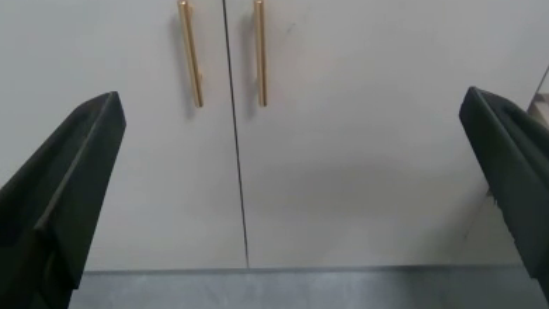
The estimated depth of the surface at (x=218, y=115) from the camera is 64 centimeters.
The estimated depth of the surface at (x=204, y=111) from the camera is 63 centimeters.
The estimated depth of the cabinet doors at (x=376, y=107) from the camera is 64 centimeters.
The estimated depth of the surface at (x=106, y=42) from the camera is 54 centimeters.
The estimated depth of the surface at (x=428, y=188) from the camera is 79 centimeters.
